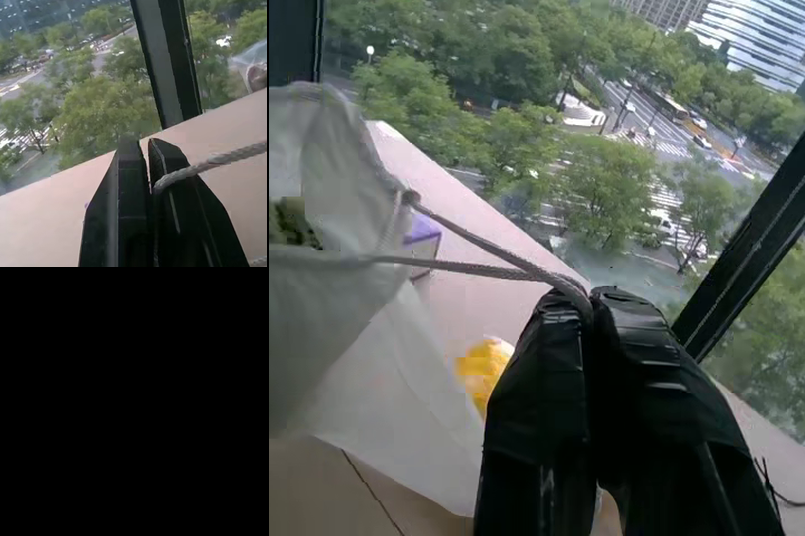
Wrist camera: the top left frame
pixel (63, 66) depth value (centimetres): 89.8
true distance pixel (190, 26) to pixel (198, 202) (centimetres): 93.2
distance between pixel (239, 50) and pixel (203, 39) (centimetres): 15.9
